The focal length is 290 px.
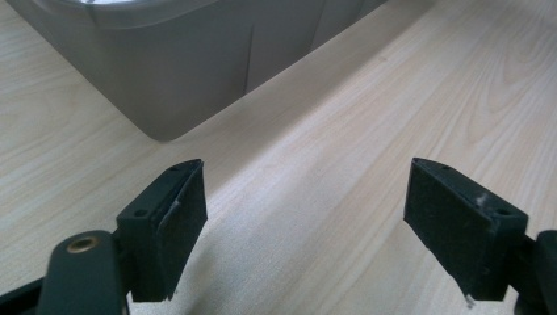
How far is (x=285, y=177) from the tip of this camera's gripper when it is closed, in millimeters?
33

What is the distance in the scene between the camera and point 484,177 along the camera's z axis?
0.544 ft

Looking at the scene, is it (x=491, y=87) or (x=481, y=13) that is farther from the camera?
(x=481, y=13)

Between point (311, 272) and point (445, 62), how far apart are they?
0.640 feet

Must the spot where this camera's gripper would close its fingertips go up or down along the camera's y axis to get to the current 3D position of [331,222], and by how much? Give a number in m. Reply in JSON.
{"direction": "down", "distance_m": 0.024}

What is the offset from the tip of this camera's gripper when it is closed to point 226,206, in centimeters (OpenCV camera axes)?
(-3.4, 1.6, 2.0)

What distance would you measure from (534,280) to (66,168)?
0.169m

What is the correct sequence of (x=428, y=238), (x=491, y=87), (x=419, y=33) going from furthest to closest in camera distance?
(x=419, y=33) > (x=491, y=87) > (x=428, y=238)

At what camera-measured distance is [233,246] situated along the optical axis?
0.125 m

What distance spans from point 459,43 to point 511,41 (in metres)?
0.060

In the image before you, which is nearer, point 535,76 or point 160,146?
point 160,146

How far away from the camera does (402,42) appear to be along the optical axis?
22.4 cm

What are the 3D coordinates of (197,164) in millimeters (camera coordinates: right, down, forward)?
(-26, 2, 90)

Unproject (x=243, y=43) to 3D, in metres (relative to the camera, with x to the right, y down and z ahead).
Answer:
(-0.016, -0.052, 0.129)

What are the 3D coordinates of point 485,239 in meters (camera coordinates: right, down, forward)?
(0.048, 0.019, 0.065)

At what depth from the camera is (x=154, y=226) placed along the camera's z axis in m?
0.062

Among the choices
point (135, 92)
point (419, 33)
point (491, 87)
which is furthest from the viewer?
point (419, 33)

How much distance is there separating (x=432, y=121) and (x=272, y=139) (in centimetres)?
10.7

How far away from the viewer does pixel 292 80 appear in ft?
0.599

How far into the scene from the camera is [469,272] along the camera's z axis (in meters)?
0.071

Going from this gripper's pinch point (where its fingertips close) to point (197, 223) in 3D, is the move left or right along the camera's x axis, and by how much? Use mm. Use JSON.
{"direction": "left", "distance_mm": 35}

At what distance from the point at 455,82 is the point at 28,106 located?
0.267m

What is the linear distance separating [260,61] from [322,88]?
0.049 m

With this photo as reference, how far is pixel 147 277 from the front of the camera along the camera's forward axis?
6.5 centimetres

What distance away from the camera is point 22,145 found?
133 millimetres

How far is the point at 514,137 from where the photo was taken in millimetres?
188

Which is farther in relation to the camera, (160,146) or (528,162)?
(528,162)
